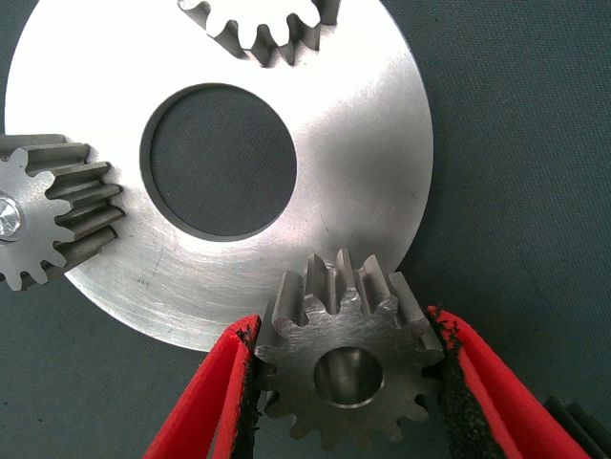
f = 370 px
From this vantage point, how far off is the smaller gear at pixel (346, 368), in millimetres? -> 84
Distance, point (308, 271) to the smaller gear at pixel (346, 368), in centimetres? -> 2.4
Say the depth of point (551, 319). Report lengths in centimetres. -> 14.1
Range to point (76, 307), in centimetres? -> 13.8
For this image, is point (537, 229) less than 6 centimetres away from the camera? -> No.
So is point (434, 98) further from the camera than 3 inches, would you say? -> Yes.
